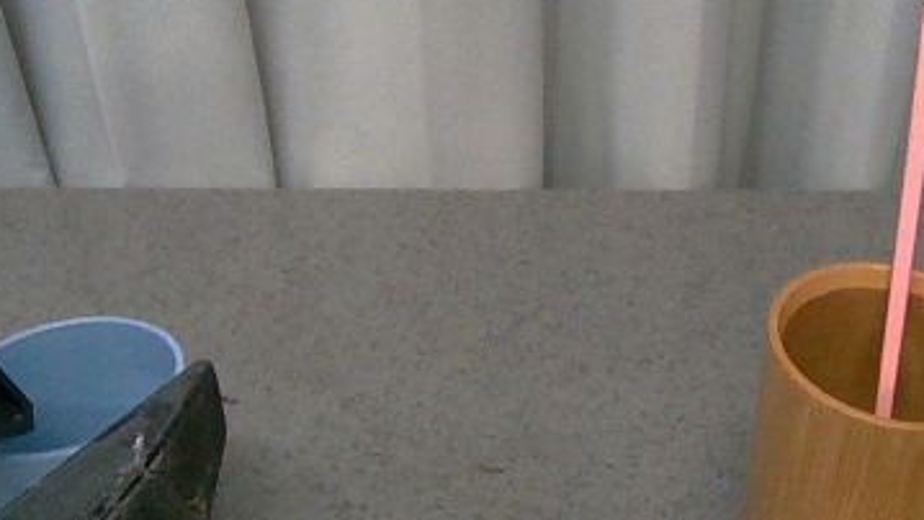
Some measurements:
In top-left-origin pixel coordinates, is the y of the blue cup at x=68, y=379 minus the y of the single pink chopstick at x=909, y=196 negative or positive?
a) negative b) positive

b

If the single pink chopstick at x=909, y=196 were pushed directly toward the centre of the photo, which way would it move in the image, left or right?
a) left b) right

a

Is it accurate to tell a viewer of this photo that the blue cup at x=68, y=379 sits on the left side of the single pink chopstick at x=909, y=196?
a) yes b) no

a

